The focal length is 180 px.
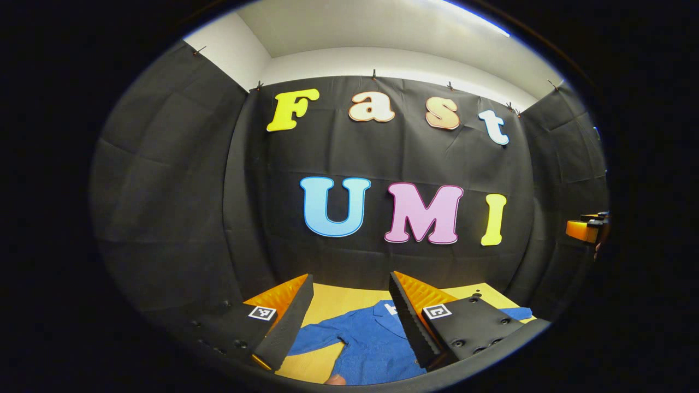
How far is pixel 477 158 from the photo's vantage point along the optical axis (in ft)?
2.34

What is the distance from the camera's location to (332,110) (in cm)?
84.5

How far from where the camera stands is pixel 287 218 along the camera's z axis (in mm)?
866

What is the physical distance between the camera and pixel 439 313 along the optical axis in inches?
2.47

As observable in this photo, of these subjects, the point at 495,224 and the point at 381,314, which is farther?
the point at 495,224

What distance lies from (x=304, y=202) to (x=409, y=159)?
0.56 metres

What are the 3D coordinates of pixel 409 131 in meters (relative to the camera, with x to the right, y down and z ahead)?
(0.296, -0.388, 0.771)

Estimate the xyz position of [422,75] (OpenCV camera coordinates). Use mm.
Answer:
(469, -912, 775)

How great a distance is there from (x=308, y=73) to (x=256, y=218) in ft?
3.80

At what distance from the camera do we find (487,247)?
0.69 meters

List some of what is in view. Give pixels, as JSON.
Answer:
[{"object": "shirt", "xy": [372, 344]}]

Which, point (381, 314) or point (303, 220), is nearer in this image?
point (381, 314)

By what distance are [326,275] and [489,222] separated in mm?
931

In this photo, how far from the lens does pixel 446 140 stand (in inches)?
29.29

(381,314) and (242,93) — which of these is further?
(242,93)

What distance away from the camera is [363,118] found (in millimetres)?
815

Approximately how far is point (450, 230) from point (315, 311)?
2.429 feet

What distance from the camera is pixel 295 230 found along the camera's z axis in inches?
33.98
